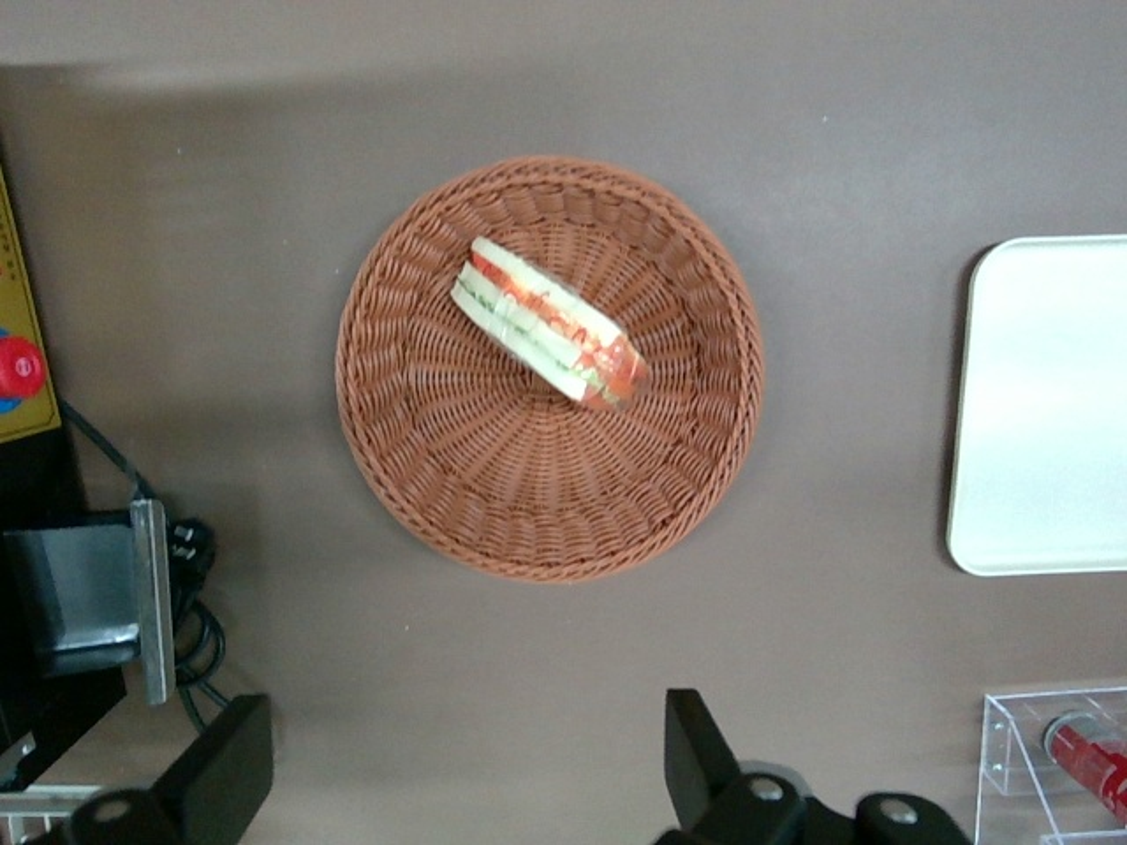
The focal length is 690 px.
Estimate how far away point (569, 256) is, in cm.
48.9
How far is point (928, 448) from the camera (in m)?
0.540
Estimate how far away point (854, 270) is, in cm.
51.1
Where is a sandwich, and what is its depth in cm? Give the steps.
Location: (550, 326)
Edges: (519, 362), (571, 293)
Apparent span = sqrt((571 - 519)^2 + (362 - 293)^2) = 86 px
Real span: about 5.2 cm
Distance from the camera = focal length * real span / apparent span = 690 * 5.2 / 86 = 41.7 cm
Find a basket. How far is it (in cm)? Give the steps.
Location: (511, 449)
Edges: (337, 369), (761, 369)
Apparent span = 761 - 337 = 424 px
Real span: about 29.0 cm
Distance from the camera = focal length * real span / apparent span = 690 * 29.0 / 424 = 47.2 cm
